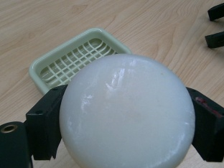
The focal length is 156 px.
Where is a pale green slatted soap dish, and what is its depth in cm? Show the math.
Location: (62, 61)
Edges: (32, 78), (115, 38)
Apparent size = √((115 - 32)² + (78 - 38)²) = 92 px
Actual size ≈ 12.1 cm
Distance = focal length × actual size / apparent size = 156 × 12.1 / 92 = 20.5 cm
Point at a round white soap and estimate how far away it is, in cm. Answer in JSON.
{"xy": [126, 115], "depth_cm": 6.7}
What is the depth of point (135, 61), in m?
0.08
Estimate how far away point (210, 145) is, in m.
0.07
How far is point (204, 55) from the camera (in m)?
0.25
